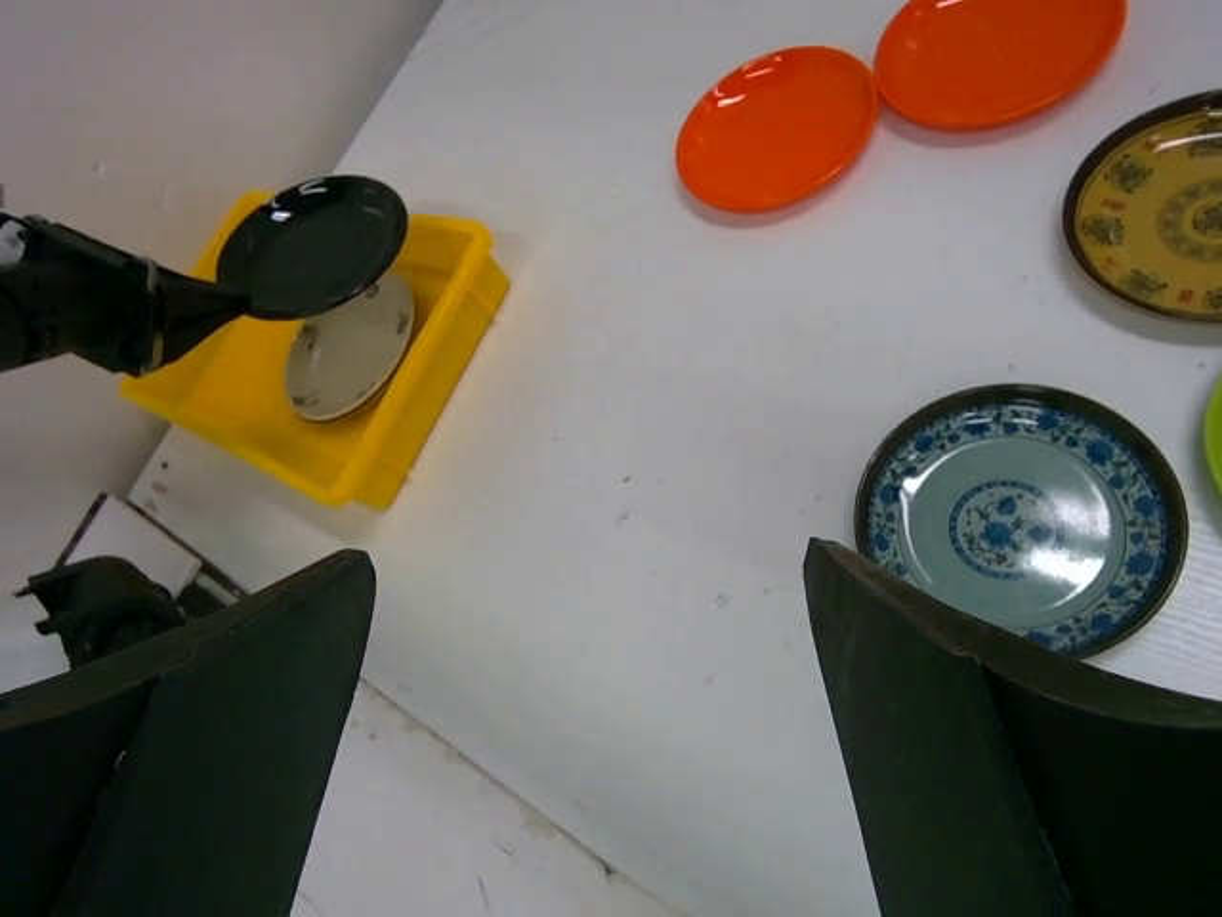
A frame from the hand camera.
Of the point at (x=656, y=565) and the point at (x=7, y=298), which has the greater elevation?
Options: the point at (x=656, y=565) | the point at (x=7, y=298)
the point at (x=7, y=298)
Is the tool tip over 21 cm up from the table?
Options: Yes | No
Yes
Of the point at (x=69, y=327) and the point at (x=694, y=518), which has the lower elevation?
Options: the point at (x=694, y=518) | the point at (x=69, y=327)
the point at (x=694, y=518)
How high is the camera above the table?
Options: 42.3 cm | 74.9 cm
42.3 cm
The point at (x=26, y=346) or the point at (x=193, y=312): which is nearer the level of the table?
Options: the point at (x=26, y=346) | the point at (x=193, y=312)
the point at (x=193, y=312)
